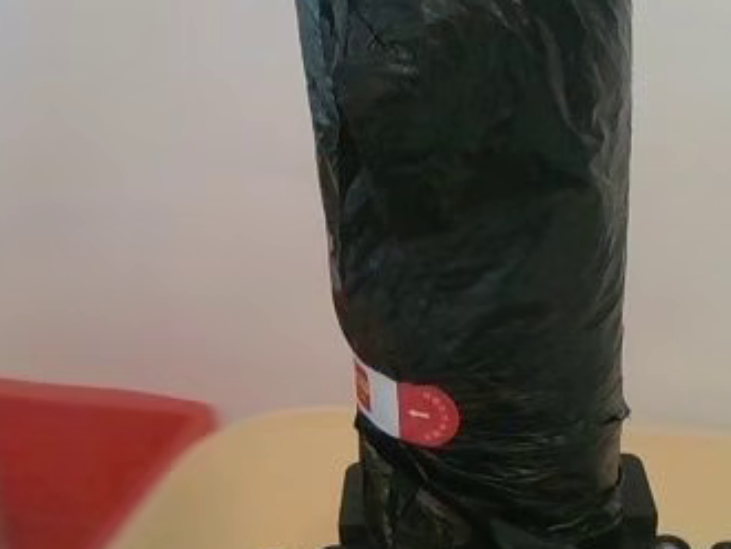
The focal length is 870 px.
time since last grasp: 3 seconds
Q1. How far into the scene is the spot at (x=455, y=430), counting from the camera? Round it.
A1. 13 cm

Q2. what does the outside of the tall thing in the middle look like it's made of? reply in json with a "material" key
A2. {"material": "plastic"}

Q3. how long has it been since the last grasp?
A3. it's been 3 seconds since the last grasp.

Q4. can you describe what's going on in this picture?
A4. a tall, shiny black bundle stands upright in the middle, with a red and white sticker wrapped around its lower part. behind it there's a pale yellow surface with a rounded edge and something red off to the left. the background is a plain, light wall.

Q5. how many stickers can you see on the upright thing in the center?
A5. just one

